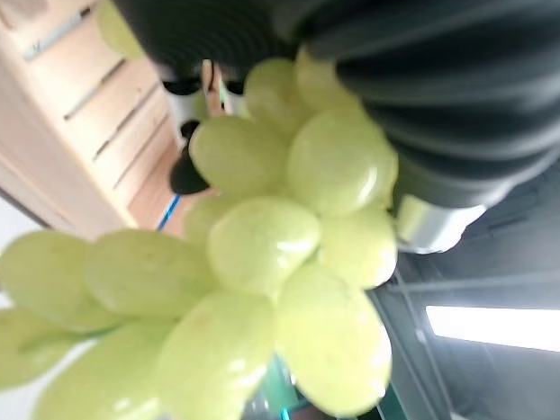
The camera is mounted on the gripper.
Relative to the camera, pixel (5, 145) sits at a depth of 211 millimeters.
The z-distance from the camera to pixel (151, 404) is 68 millimeters.
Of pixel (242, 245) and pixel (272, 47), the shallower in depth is pixel (242, 245).
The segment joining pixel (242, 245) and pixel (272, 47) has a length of 60 millimeters.
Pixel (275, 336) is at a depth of 75 millimeters.
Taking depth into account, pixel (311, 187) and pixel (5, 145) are 254 millimeters apart.
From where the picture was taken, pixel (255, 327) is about 69 millimeters away.
